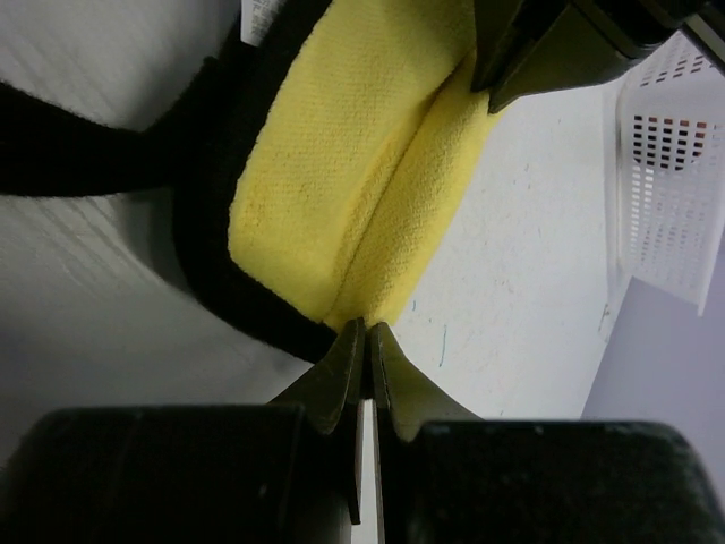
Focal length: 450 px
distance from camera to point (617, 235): 570 mm
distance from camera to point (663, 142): 436 mm
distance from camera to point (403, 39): 152 mm
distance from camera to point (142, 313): 113 mm
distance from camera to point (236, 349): 139 mm
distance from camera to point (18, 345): 94 mm
